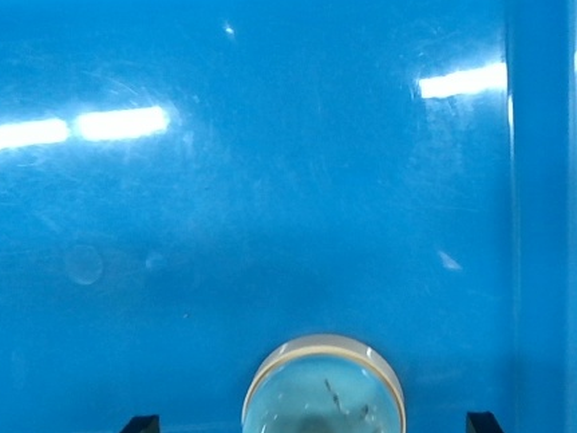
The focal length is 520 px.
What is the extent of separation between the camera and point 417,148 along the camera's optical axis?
195 mm

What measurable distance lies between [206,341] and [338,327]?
2.15 inches

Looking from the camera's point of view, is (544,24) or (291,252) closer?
(544,24)

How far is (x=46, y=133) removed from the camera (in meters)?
0.217

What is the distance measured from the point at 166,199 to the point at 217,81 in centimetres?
5.0

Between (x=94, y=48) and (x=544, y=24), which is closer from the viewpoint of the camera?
(x=544, y=24)

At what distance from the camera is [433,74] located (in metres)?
0.191

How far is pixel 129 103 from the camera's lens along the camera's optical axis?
211mm

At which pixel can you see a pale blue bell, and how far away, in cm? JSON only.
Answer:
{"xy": [323, 428], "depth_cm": 17.6}

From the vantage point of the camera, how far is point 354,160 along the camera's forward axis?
199 mm

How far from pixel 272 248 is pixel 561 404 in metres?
0.121

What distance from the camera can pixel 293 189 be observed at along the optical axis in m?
0.204

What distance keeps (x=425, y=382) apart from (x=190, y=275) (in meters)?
0.105

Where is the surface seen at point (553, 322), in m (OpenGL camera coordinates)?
(0.094, -0.037, -0.173)

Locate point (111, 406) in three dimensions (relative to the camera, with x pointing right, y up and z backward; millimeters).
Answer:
(-74, -81, -226)

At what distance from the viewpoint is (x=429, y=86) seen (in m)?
0.192

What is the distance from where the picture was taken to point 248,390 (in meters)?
0.206

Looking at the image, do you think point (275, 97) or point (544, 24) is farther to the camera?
point (275, 97)
